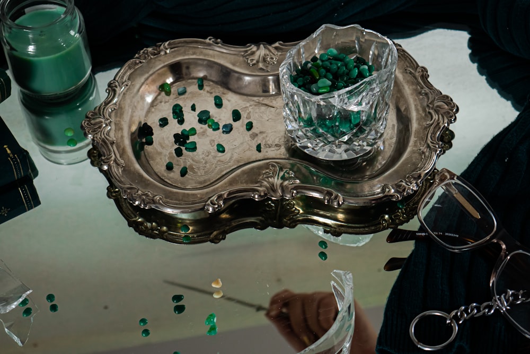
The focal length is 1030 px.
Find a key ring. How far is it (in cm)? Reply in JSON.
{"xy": [432, 314], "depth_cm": 65.6}
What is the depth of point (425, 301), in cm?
66.3
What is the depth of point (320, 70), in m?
0.69
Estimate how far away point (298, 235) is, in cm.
70.4
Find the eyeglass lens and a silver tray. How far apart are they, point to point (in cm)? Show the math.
Eyeglass lens: pixel (456, 215), depth ≈ 71.1 cm
Silver tray: pixel (241, 163), depth ≈ 71.3 cm
Offset in the image plane ≈ 15.2 cm
Depth offset = 71.3 − 71.1 = 0.2 cm
Total distance = √(offset in the image plane² + depth offset²) = √(15.2² + 0.2²) = 15.2 cm
